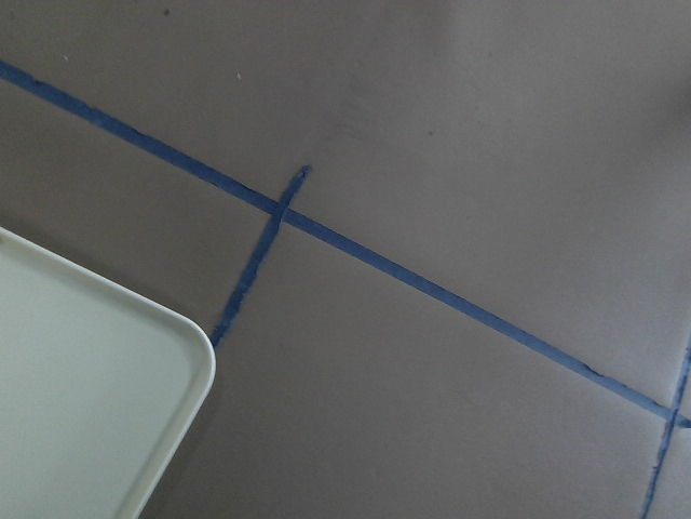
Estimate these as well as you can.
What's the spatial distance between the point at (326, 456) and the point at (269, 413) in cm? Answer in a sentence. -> It comes to 5.1 centimeters.
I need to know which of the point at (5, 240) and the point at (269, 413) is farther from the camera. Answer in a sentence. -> That would be the point at (269, 413).
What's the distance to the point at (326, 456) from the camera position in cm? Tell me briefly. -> Around 34.3 centimeters.
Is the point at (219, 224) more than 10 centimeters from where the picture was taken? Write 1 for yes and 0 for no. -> 1
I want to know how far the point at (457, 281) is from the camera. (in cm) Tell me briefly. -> 38.9 centimeters or so.
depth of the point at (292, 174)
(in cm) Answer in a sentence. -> The camera is 35.0 centimeters from the point at (292, 174).
